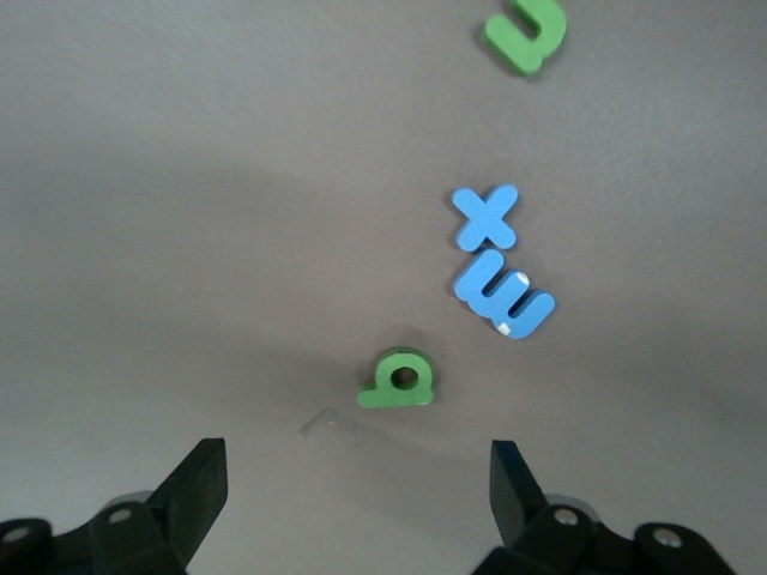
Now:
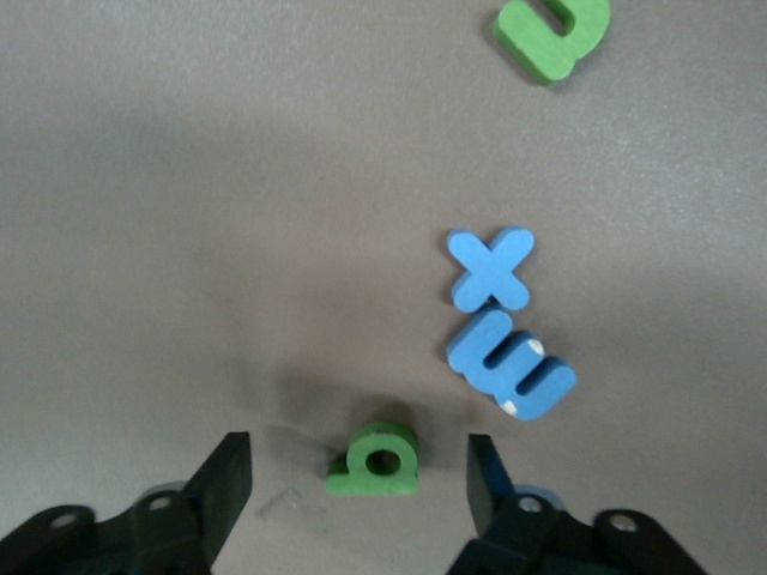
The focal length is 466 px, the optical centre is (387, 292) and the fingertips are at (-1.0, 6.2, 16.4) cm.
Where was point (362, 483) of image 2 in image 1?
[388, 396]
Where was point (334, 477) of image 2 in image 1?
[365, 392]
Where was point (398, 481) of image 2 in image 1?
[417, 394]
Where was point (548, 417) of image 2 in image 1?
[534, 335]
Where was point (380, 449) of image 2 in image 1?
[402, 367]
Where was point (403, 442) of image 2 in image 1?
[420, 360]
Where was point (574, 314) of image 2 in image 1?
[552, 252]
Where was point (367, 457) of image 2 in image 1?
[391, 373]
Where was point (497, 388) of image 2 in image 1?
[494, 313]
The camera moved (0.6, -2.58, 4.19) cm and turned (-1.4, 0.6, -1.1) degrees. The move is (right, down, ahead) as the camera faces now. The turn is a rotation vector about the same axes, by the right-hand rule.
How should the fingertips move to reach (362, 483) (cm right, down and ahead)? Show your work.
In image 1: (388, 396)
Lens distortion: small
Without the rotation = (388, 396) rotated by (1.4, -0.6, 1.1) degrees = (381, 384)
Disparity in y = 384 − 483 = -99 px
Pixels from centre = 384 − 292 = 92 px
Depth = (focal length × move down − pixels from centre × move ahead) ÷ disparity = (466 × (-2.58) − 92 × 4.19) ÷ (-99) = (-1202.28 − 385.48) ÷ (-99) = -1587.76 ÷ (-99) = 16.0 cm
Right of the camera = (x − centre x) × depth ÷ focal length = (362 − 387) × 16.0 ÷ 466 = -0.9 cm
Down from the camera = (y − centre y) × depth ÷ focal length = (483 − 292) × 16.0 ÷ 466 = 6.6 cm
Offset = (right, down, depth) − fingertips = (-0.9, 6.6, 16.0) − (-1.0, 6.2, 16.4) = (0.1, 0.4, -0.4) cm
Between the fingers? yes
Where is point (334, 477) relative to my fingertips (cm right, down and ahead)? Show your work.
In image 1: (365, 392)
Lens distortion: small
Without the rotation = (365, 392) rotated by (1.4, -0.6, 1.1) degrees = (358, 380)
Disparity in y = 380 − 477 = -97 px
Pixels from centre = 380 − 292 = 88 px
Depth = (focal length × move down − pixels from centre × move ahead) ÷ disparity = (466 × (-2.58) − 88 × 4.19) ÷ (-97) = (-1202.28 − 368.72) ÷ (-97) = -1571 ÷ (-97) = 16.2 cm
Right of the camera = (x − centre x) × depth ÷ focal length = (334 − 387) × 16.2 ÷ 466 = -1.8 cm
Down from the camera = (y − centre y) × depth ÷ focal length = (477 − 292) × 16.2 ÷ 466 = 6.4 cm
Offset = (right, down, depth) − fingertips = (-1.8, 6.4, 16.2) − (-1.0, 6.2, 16.4) = (-0.8, 0.2, -0.2) cm
Between the fingers? yes
